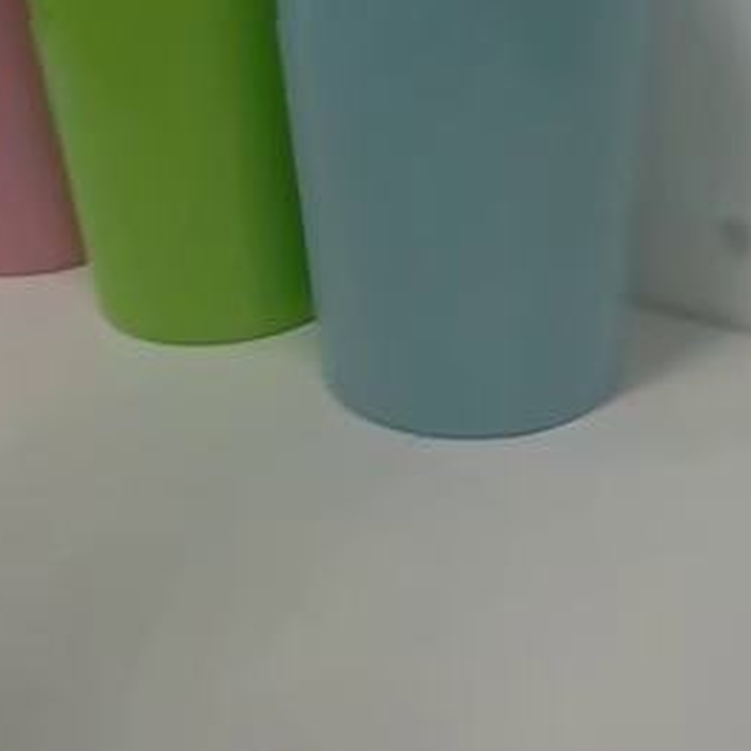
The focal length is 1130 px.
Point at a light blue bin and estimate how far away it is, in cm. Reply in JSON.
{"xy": [465, 89], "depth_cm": 42.4}
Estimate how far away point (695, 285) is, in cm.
58.2
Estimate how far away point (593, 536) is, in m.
0.440
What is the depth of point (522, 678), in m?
0.378
